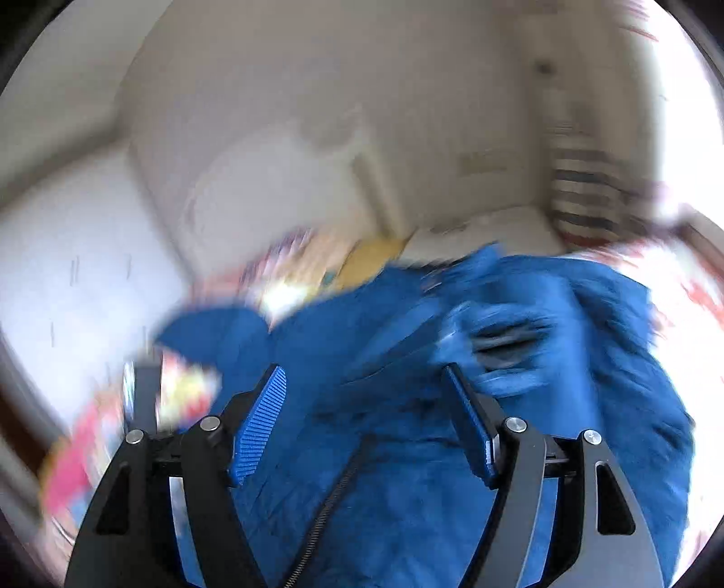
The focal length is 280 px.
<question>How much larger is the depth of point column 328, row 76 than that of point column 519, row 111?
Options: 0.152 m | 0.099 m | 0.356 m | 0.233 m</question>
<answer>0.152 m</answer>
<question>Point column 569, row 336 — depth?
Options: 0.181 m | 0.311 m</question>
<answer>0.181 m</answer>
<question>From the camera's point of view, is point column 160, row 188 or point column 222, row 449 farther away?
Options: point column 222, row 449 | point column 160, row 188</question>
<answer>point column 160, row 188</answer>
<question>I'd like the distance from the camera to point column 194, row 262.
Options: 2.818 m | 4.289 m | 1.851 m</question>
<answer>1.851 m</answer>
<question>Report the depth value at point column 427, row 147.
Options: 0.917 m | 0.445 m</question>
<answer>0.917 m</answer>
